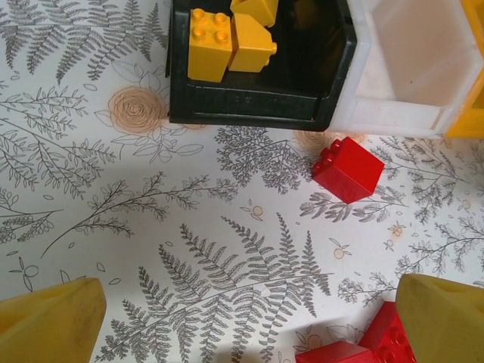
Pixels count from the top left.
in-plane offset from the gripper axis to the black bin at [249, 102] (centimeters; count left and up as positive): (-0.1, +3.3)
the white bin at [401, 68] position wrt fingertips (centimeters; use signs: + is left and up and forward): (-15.7, +4.6, +24.9)
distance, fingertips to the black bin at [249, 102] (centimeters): 14.1
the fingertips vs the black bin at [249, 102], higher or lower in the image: lower
